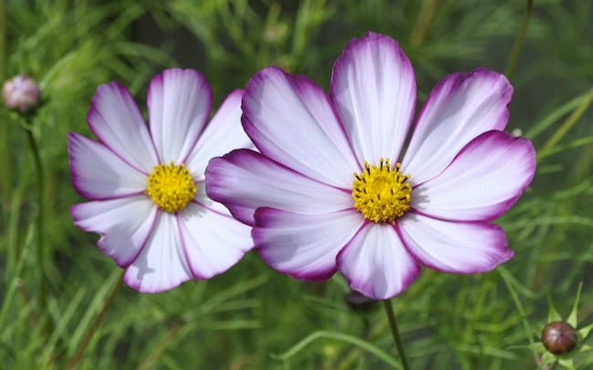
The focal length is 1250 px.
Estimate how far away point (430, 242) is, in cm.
26.9
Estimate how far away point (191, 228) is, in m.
0.302
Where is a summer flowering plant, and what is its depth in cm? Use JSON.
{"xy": [368, 175], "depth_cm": 29.0}
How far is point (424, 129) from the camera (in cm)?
28.6
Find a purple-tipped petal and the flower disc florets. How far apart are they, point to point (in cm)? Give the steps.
Purple-tipped petal: at (268, 188), depth ≈ 27.2 cm
Flower disc florets: at (381, 192), depth ≈ 27.9 cm
Gap across the image ≈ 2.5 cm
Depth gap = 27.9 - 27.2 = 0.7 cm
Distance = √(gap across the image² + depth gap²) = √(2.5² + 0.7²) = 2.6 cm
